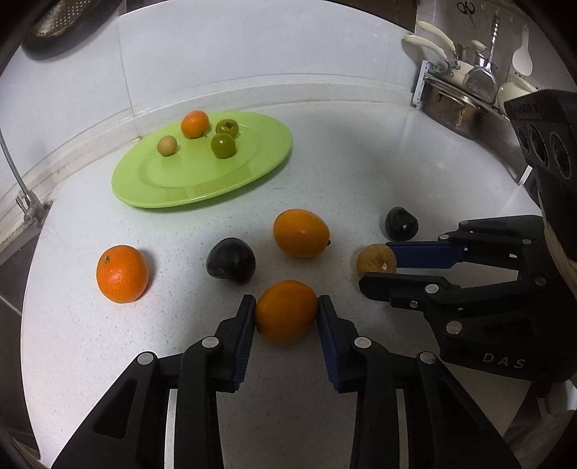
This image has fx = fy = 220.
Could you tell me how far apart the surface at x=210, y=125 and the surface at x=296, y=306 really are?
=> 0.288 meters
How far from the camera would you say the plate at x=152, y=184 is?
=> 0.193 meters
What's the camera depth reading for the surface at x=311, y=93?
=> 0.380 meters
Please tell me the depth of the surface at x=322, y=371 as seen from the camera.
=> 0.108 meters
